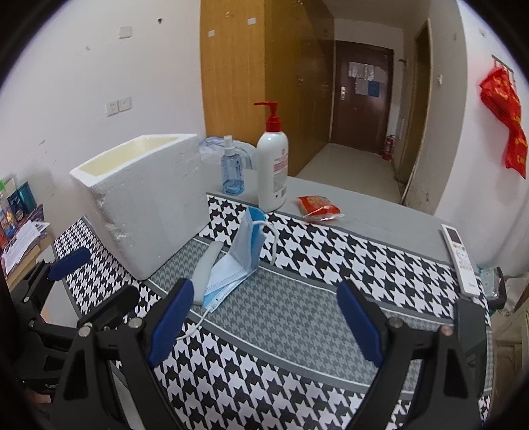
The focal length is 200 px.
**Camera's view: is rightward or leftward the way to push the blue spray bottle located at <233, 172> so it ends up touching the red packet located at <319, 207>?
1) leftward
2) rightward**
2) rightward

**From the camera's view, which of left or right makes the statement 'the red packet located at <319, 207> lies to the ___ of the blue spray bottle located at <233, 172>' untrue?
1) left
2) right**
1) left

